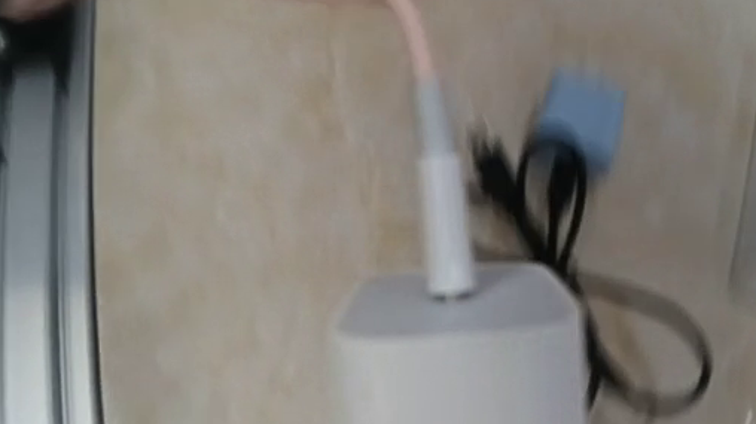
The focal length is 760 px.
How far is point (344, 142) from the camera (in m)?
0.377
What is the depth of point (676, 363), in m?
0.353
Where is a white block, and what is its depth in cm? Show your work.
Pixel: (462, 415)
Edges: (341, 403), (585, 403)
Apparent size = 585 − 341 = 244 px
True size ≈ 2.4 cm
Depth = focal length × true size / apparent size = 760 × 2.4 / 244 = 7.5 cm
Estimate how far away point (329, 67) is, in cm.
39.6
